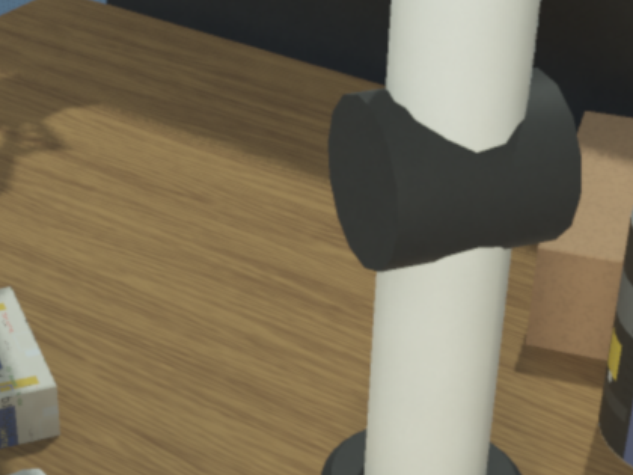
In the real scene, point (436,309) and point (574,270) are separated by 19.1 cm, point to point.
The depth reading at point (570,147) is 48.3 cm.
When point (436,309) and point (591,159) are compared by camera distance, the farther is point (591,159).
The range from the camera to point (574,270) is 67.8 cm.
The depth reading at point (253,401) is 66.2 cm.
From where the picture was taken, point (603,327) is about 68.9 cm away.
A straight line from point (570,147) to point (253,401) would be 23.3 cm long.
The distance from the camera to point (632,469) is 63.2 cm.
